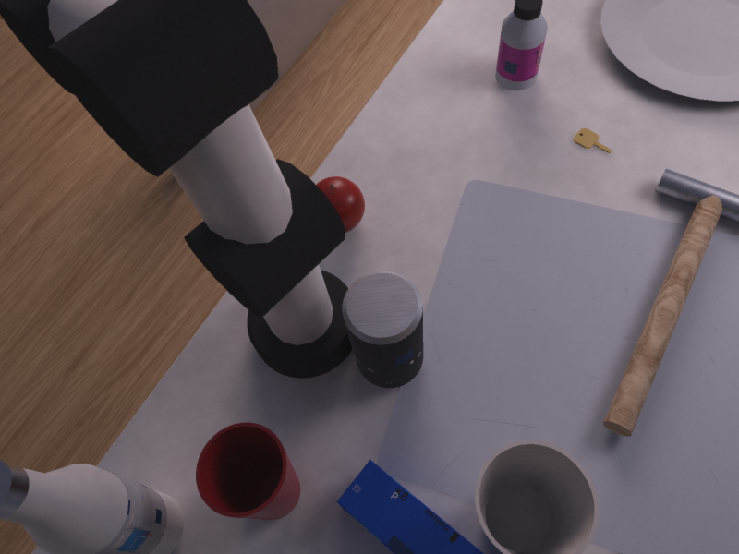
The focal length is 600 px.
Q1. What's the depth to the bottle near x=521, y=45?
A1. approx. 27.0 in

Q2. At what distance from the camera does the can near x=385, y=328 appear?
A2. approx. 18.9 in

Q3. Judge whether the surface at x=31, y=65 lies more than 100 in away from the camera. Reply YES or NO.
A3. NO

